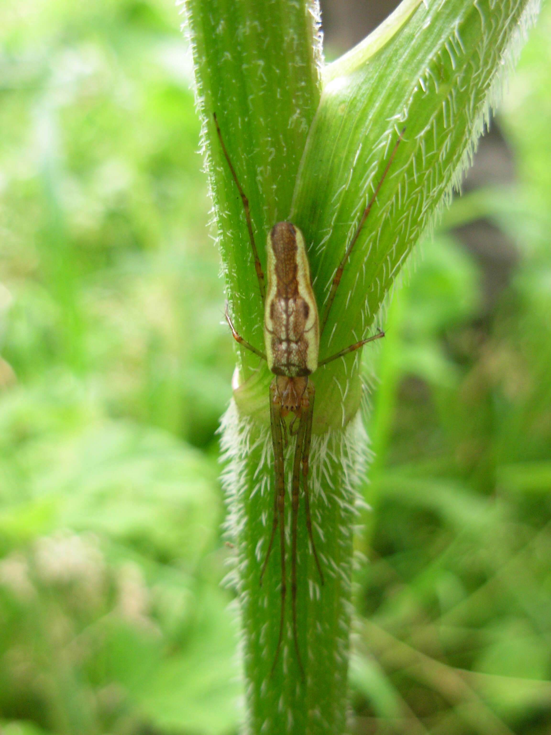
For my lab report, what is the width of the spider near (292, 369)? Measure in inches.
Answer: 0.3 inches.
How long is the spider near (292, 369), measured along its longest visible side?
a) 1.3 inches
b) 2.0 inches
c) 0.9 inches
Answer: a
